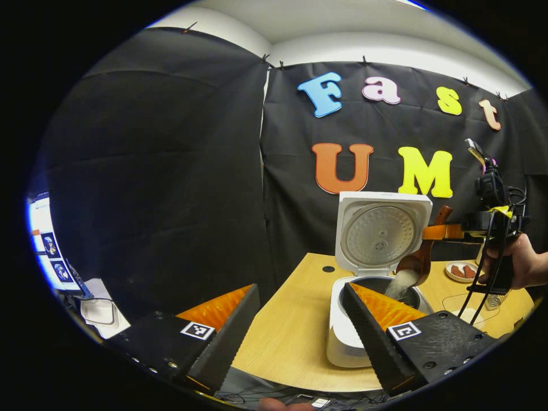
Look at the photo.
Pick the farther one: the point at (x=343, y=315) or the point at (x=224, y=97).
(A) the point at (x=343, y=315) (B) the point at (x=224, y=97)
B
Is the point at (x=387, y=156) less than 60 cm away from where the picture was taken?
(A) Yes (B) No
B
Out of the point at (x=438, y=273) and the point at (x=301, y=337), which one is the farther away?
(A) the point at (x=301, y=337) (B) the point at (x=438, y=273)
B
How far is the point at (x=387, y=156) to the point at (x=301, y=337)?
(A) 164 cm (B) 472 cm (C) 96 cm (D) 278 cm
C
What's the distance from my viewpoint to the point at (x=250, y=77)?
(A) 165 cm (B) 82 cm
B
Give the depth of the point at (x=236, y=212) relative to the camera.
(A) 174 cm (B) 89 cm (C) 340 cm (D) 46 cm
B
